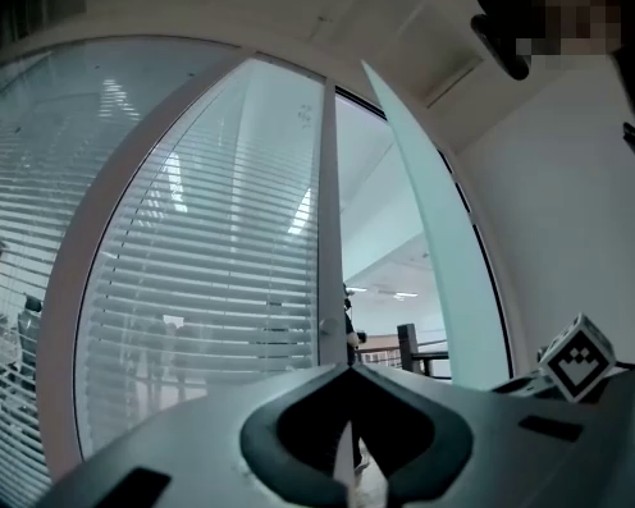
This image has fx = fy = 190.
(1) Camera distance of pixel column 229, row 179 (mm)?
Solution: Around 394 millimeters.
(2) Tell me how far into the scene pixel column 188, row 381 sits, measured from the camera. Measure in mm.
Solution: Pixel column 188, row 381 sits about 230 millimeters away.
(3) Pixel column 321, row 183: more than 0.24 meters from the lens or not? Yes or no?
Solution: Yes.
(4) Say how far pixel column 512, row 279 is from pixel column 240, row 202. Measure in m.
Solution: Close to 1.400 meters.
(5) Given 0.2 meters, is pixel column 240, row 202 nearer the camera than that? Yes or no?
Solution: No.
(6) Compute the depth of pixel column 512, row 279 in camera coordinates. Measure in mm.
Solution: It's 795 millimeters away.
